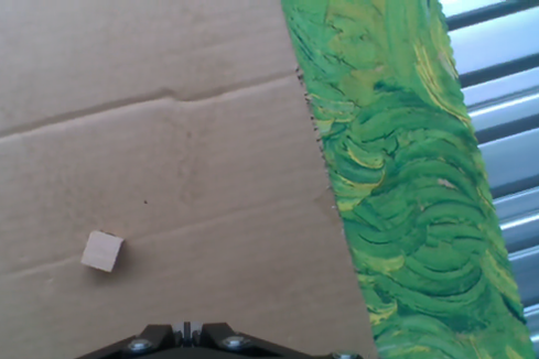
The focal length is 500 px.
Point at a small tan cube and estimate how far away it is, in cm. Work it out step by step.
Position in the image: (103, 246)
Opposite edges: (95, 268), (107, 234)
Apparent size = sqrt((107 - 95)**2 + (268 - 234)**2) = 36 px
True size ~ 2.2 cm
Distance = focal length * true size / apparent size = 500 * 2.2 / 36 = 30.6 cm
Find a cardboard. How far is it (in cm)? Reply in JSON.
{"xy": [64, 119], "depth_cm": 31.9}
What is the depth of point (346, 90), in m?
0.332
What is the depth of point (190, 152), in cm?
32.2
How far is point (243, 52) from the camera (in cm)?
32.5
